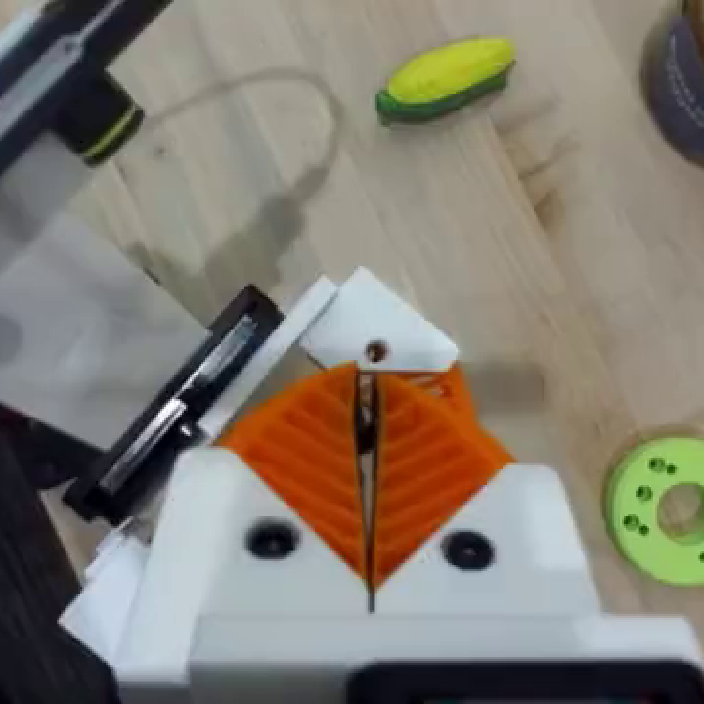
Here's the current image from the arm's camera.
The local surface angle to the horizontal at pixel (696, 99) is 87 deg.
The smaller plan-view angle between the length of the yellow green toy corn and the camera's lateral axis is 25 deg.
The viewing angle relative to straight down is 0 deg.
